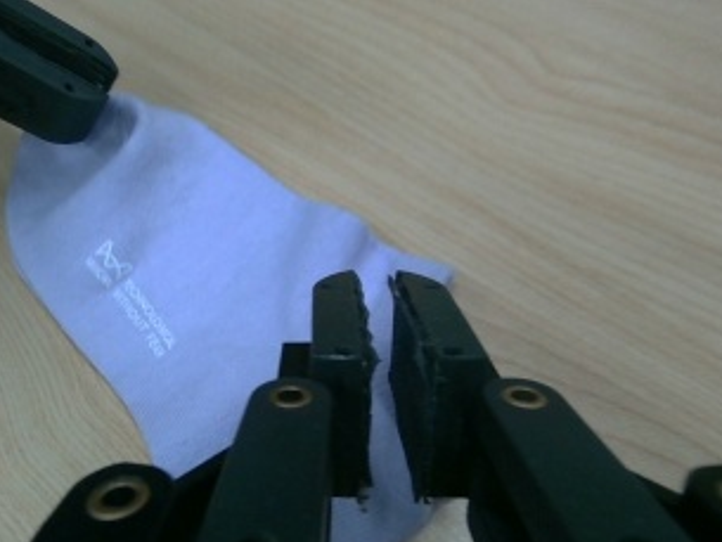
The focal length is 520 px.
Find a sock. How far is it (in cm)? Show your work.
Location: (176, 252)
Opposite edges: (151, 454), (301, 199)
Apparent size = sqrt((301 - 151)^2 + (454 - 199)^2) = 296 px
Physical size ≈ 9.0 cm
Depth = focal length * physical size / apparent size = 520 * 9.0 / 296 = 15.8 cm
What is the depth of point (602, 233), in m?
0.16
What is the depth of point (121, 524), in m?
0.05
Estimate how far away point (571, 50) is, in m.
0.21
